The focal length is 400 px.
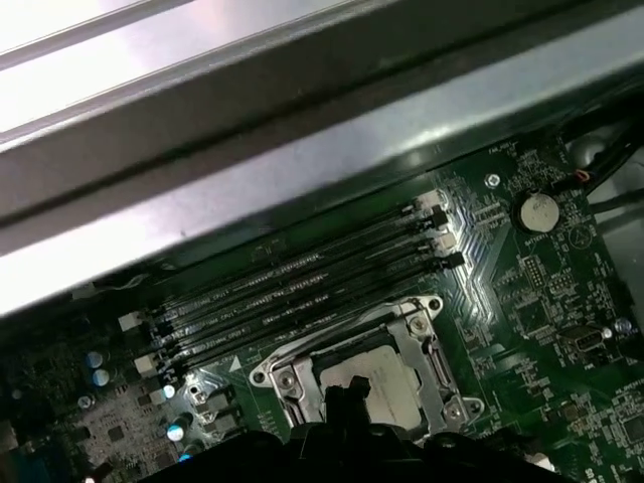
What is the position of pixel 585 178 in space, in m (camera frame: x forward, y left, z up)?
(0.188, -0.126, 0.033)

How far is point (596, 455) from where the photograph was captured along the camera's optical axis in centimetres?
20.4

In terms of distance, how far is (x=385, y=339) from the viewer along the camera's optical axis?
196mm

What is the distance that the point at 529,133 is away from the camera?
0.679ft

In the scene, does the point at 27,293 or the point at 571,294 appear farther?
the point at 571,294

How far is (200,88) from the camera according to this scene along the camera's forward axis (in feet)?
0.160

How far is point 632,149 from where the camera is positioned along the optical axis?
0.215 m

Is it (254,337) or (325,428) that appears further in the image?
(254,337)

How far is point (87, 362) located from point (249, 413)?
8.1 centimetres

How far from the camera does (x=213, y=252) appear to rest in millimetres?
197

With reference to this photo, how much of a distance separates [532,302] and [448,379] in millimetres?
60

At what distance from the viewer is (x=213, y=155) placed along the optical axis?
0.050 metres

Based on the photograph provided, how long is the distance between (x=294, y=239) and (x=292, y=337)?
49 mm

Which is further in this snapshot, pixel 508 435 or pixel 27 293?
pixel 508 435

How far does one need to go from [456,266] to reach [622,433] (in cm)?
12.4

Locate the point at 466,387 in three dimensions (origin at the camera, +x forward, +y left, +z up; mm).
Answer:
(202, -74, -72)

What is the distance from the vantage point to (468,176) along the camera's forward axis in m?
0.205

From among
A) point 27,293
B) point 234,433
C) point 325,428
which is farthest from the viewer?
point 234,433

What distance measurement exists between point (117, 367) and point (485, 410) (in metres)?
0.187

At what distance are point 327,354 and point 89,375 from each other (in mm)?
119

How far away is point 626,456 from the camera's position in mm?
204

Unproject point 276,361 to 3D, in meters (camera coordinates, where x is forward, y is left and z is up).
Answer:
(0.196, 0.022, -0.057)

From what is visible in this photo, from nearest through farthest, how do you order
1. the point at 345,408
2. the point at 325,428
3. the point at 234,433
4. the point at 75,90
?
the point at 325,428 < the point at 345,408 < the point at 234,433 < the point at 75,90
